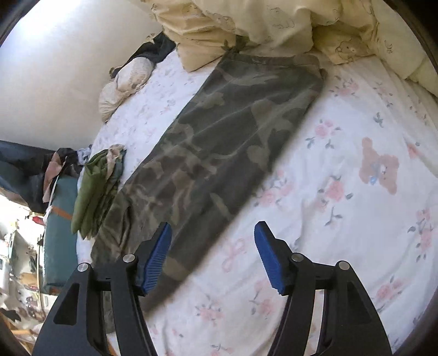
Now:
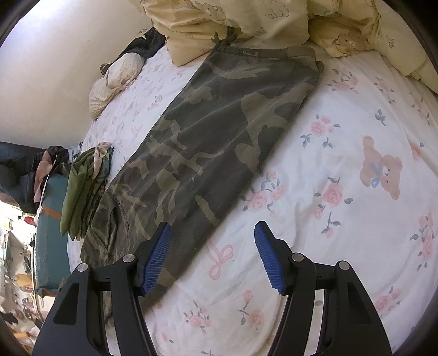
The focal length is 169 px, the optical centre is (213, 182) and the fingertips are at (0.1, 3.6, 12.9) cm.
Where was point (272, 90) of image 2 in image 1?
[280, 96]
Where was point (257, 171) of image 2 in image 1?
[267, 170]
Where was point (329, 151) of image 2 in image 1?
[331, 151]
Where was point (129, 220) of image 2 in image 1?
[144, 218]
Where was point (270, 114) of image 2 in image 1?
[279, 119]
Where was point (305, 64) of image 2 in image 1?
[310, 71]
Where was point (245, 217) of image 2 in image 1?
[256, 212]
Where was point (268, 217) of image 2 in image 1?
[277, 211]
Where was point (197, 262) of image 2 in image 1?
[211, 255]
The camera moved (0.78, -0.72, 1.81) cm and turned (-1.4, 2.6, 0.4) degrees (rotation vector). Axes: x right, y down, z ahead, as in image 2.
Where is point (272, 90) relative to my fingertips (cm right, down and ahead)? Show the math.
In image 1: (280, 96)
Lens distortion: too large to triangulate
Depth ≈ 19.3 cm
Right of the camera ≈ 8.0 cm
Down from the camera ≈ -12.4 cm
Offset = (right, down, depth) - fingertips = (8.0, -12.4, 19.3) - (0.1, 3.6, 12.9) = (7.9, -16.0, 6.4) cm
Between the fingers? no
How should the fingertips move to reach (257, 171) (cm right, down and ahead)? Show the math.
In image 1: (267, 170)
Lens distortion: small
Corrected for the turn = (267, 170) rotated by (1.4, -2.6, -0.4) degrees = (259, 166)
Shift in y = 166 - 171 = -5 px, too small to triangulate
Depth ≈ 17.9 cm
Right of the camera ≈ 4.8 cm
Down from the camera ≈ -1.1 cm
Offset = (right, down, depth) - fingertips = (4.8, -1.1, 17.9) - (0.1, 3.6, 12.9) = (4.7, -4.7, 5.0) cm
Between the fingers? no
